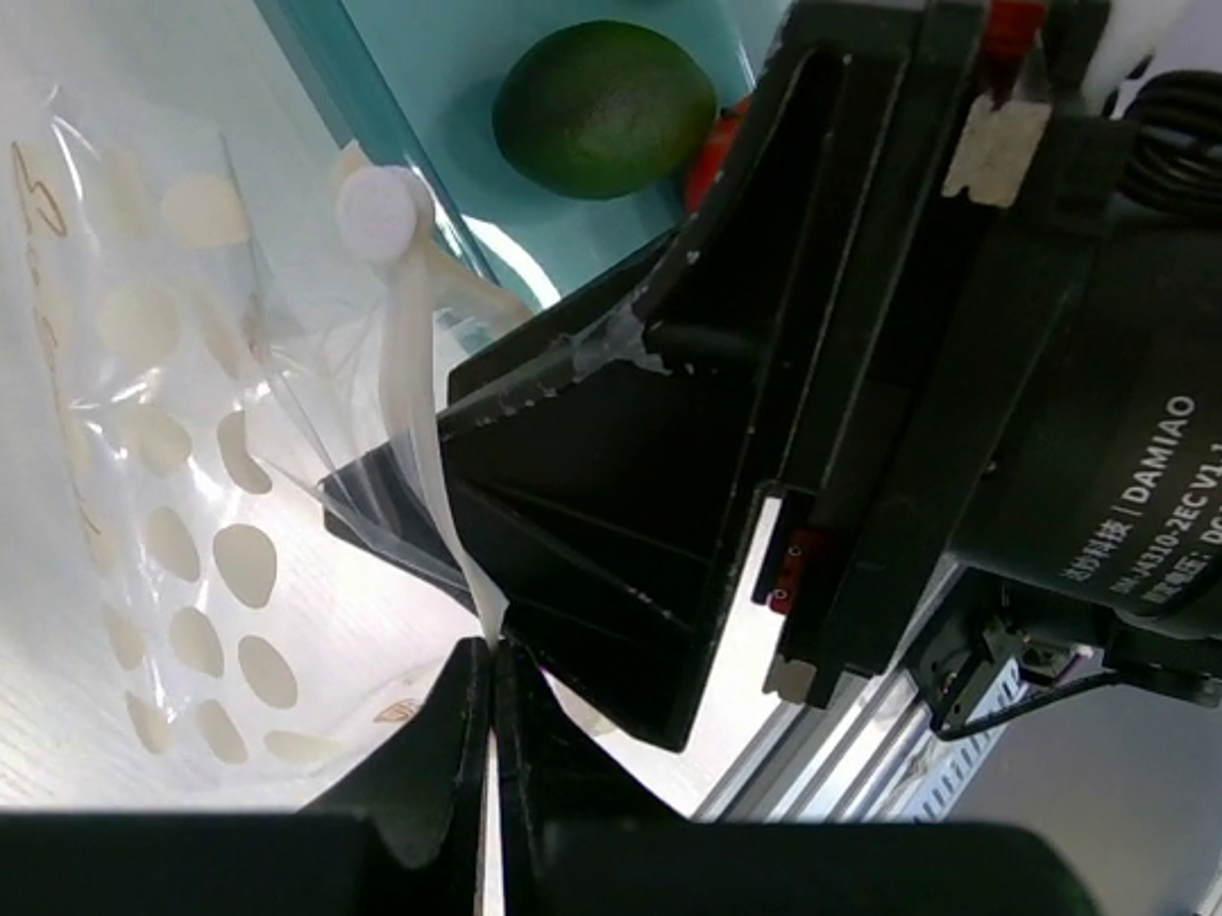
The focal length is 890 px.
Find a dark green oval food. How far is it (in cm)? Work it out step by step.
Pixel: (606, 105)
Edges: (533, 180), (673, 40)
Apparent size = sqrt((673 - 533)^2 + (180 - 40)^2) = 198 px
True size: about 7.3 cm
Distance from the camera = focal length * true size / apparent size = 890 * 7.3 / 198 = 32.8 cm
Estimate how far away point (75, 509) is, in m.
0.288
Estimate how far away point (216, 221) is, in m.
0.294
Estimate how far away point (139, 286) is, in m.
0.284
